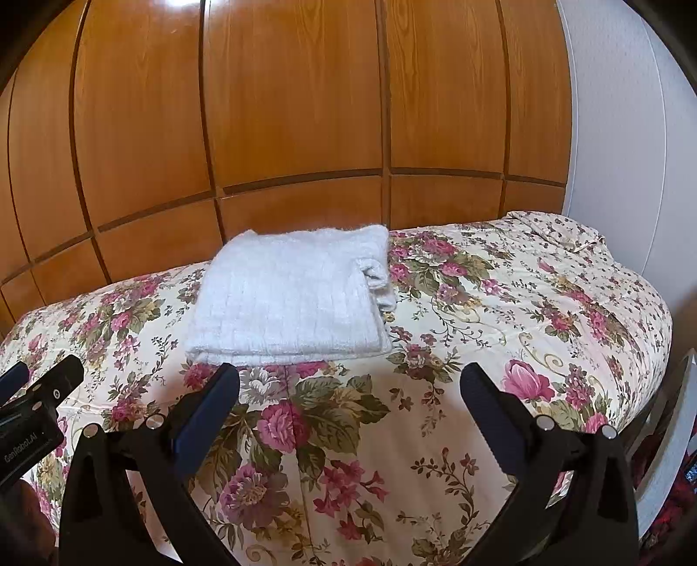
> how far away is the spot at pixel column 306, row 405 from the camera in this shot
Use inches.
9.3 inches from the camera.
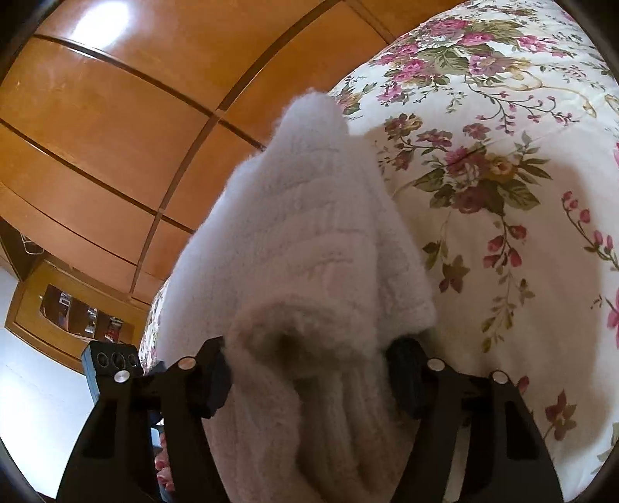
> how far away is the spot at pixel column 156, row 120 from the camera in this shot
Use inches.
16.2 inches from the camera.
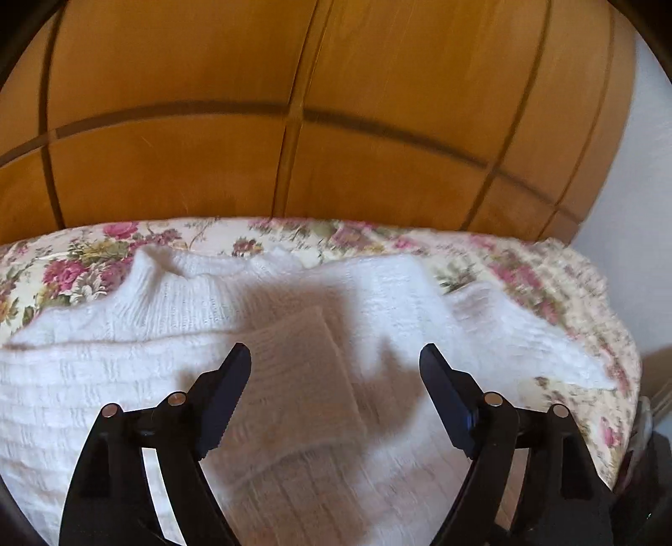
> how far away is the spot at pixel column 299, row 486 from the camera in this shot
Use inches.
4.0 inches from the camera.
